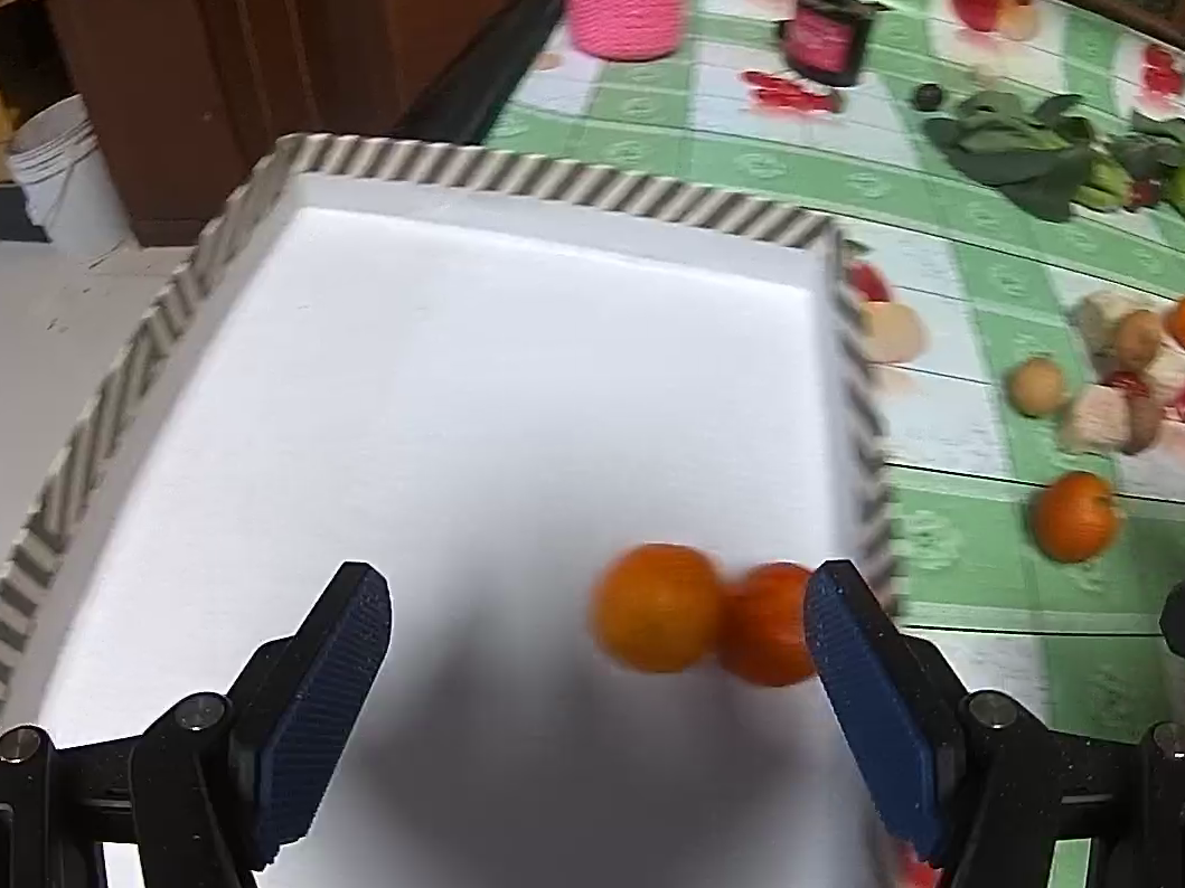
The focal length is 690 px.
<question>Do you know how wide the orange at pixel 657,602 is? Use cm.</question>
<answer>Approximately 3.1cm.</answer>
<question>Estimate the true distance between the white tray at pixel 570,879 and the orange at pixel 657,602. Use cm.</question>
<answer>Approximately 7.3cm.</answer>
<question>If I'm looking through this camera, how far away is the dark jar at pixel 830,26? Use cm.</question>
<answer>Approximately 38.1cm.</answer>
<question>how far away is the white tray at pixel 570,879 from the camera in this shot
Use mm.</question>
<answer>Approximately 134mm.</answer>
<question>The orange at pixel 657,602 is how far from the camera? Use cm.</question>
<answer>Approximately 15.4cm.</answer>
